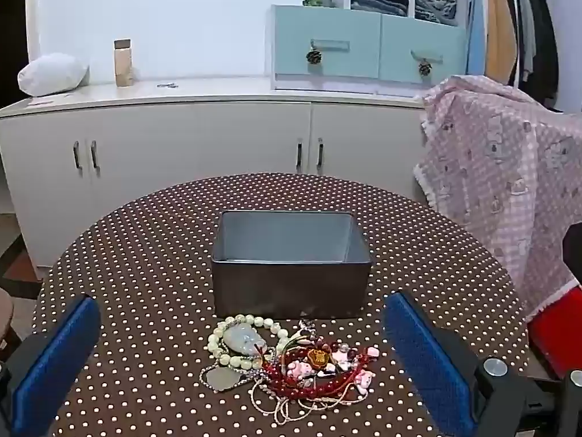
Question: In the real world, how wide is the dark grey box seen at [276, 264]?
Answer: around 13.5 centimetres

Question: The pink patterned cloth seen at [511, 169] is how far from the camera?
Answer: around 70.9 centimetres

